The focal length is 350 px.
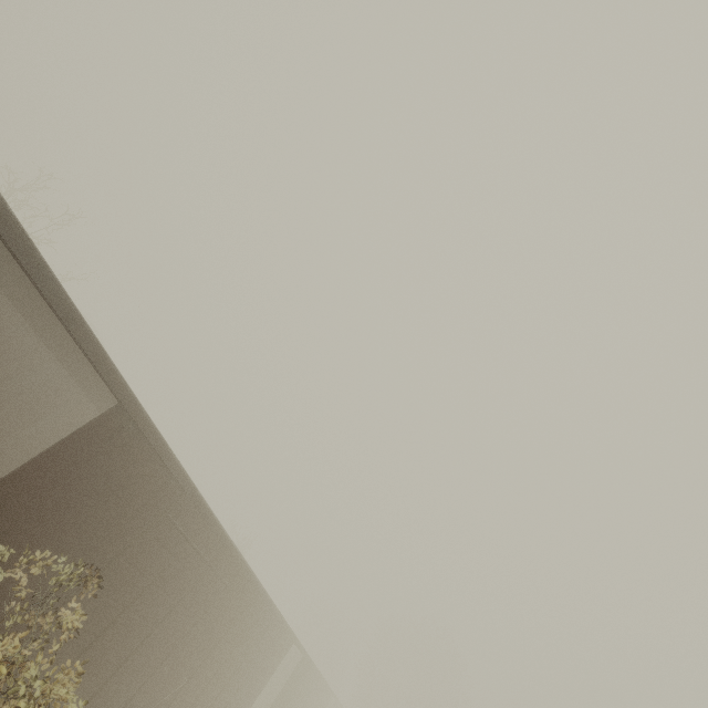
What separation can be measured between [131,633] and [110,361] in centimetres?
574

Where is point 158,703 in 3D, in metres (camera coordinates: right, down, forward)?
(-4.52, 8.09, 8.20)

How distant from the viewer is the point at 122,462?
535cm

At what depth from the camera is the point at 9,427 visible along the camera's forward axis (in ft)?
22.5

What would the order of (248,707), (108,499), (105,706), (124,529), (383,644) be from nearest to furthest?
(108,499) < (124,529) < (105,706) < (248,707) < (383,644)

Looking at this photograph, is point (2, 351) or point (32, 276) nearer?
point (32, 276)

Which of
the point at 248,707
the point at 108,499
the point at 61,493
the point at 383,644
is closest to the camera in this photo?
the point at 61,493

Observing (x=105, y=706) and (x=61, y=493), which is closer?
(x=61, y=493)

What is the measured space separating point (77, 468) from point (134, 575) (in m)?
2.89

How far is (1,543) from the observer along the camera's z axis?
14.4 feet

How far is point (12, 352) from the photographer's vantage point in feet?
21.4

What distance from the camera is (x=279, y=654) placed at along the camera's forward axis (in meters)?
13.9

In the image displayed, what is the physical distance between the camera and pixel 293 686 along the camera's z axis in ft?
56.1

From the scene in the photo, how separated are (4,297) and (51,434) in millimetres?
3033

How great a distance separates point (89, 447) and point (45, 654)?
362 cm

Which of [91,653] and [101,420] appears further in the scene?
[91,653]

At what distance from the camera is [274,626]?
12586 mm

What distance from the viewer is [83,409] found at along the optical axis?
7.87 m

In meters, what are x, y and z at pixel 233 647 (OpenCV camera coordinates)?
(-3.59, 8.78, 10.58)
